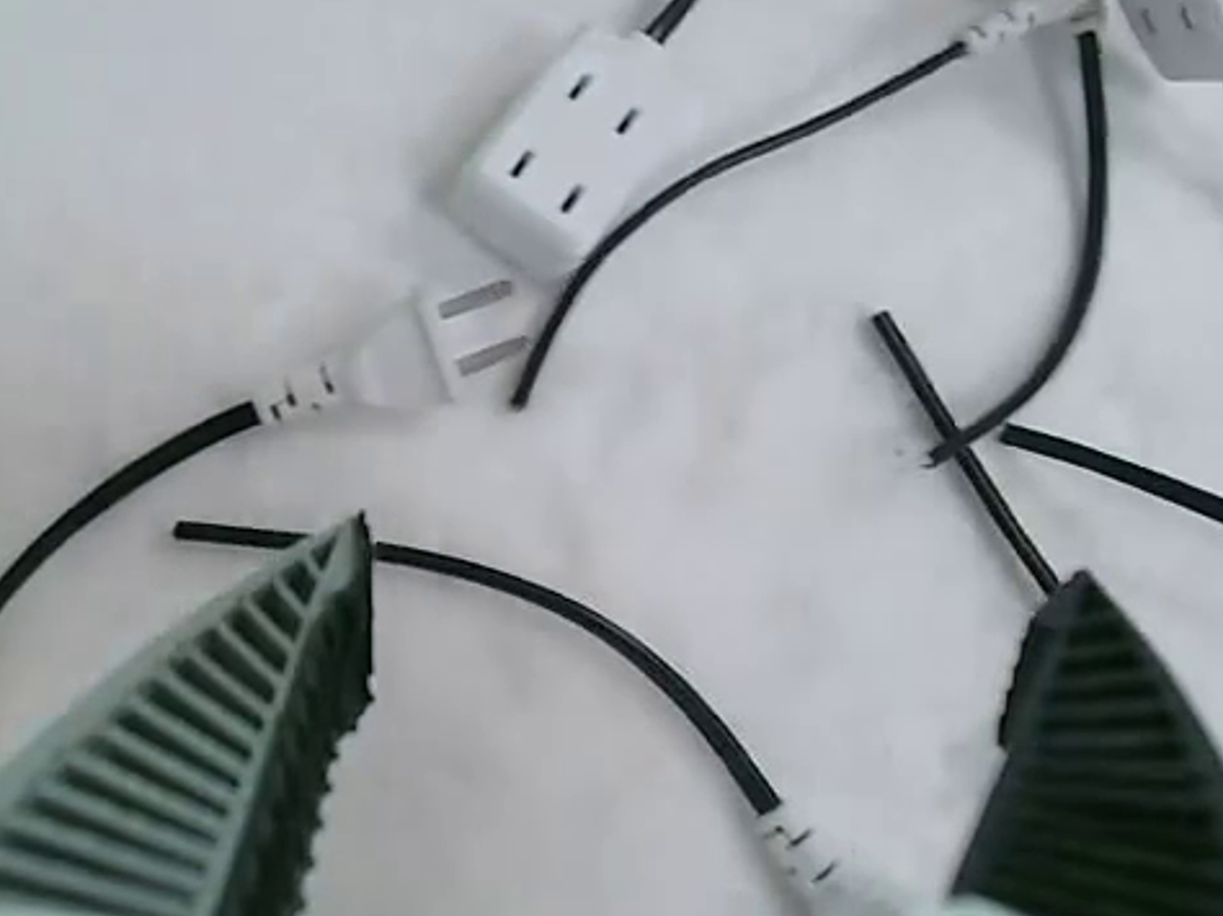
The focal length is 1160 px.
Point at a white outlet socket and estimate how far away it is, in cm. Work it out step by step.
Pixel: (566, 150)
Edge pixels: (489, 244), (666, 50)
Apparent size = √((666 - 489)² + (244 - 50)²) = 263 px
Actual size ≈ 5.7 cm
Depth = focal length × actual size / apparent size = 1160 × 5.7 / 263 = 25.1 cm
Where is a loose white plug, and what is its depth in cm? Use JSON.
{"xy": [447, 347], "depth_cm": 23.2}
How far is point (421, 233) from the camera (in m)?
0.243
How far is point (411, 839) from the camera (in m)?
0.208
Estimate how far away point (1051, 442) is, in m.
0.243
